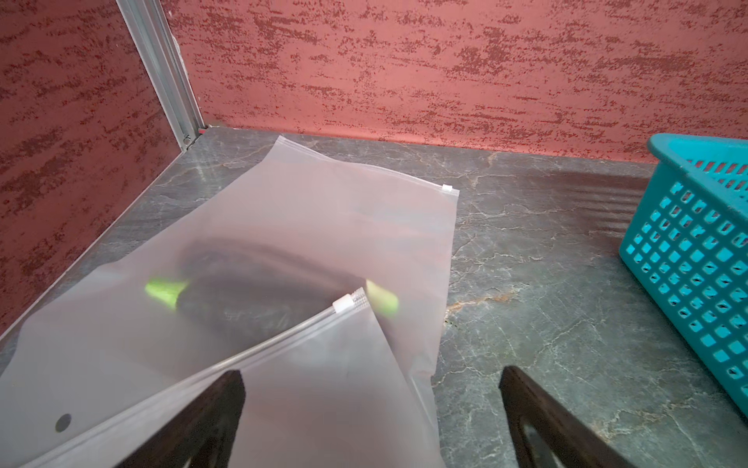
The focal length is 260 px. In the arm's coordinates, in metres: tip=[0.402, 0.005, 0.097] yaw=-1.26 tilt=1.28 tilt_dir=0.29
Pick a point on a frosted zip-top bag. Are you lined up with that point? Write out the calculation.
Frosted zip-top bag: at (324, 202)
Where the gripper would land, going straight down: (359, 437)
Gap right in the picture: about -0.047 m
Gap up in the picture: about 0.197 m
Picture right, in the arm's axes = (cos(yaw), sin(yaw)) = (cos(-1.26), sin(-1.26)) = (0.306, -0.952)
Picture up, in the arm's axes = (-sin(yaw), cos(yaw)) = (0.952, 0.306)
Move = gap right * picture right + gap up * picture up = -0.047 * (0.306, -0.952) + 0.197 * (0.952, 0.306) = (0.173, 0.105) m
Goal = tip + move = (0.402, 0.005) + (0.173, 0.105) = (0.575, 0.110) m
Distance to move = sqrt(0.173^2 + 0.105^2) = 0.202 m
Lined up (within 0.02 m)? 0.202 >= 0.02, so no
